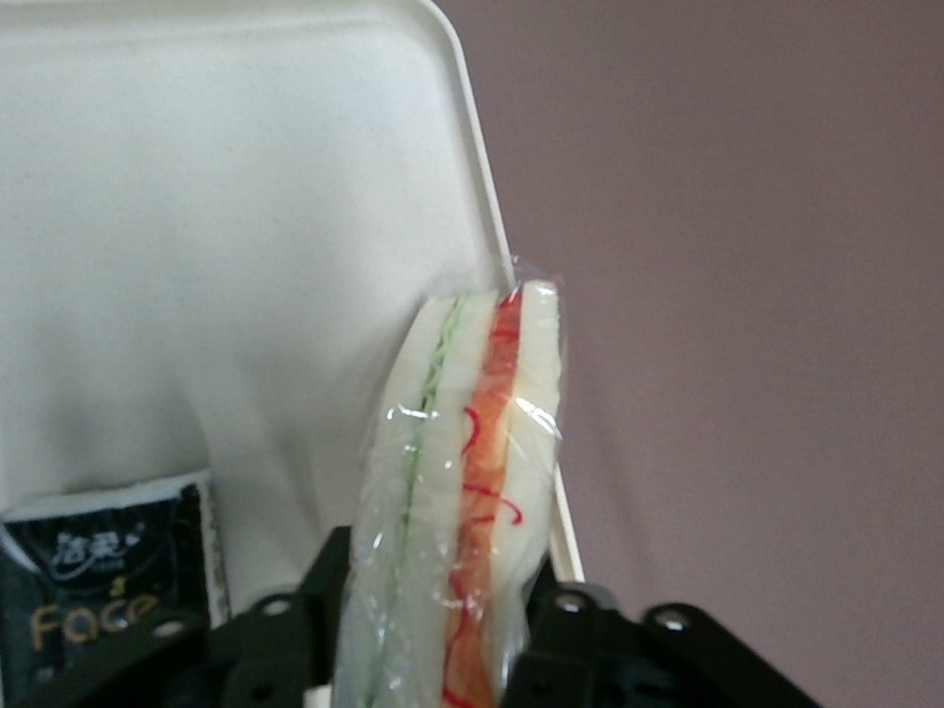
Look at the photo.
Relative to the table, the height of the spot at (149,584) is 28 millimeters.
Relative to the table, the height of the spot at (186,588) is 27 millimeters.
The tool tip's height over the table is 50 millimeters.
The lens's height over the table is 209 millimeters.
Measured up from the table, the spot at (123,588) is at 28 millimeters.
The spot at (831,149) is 0 millimeters above the table.
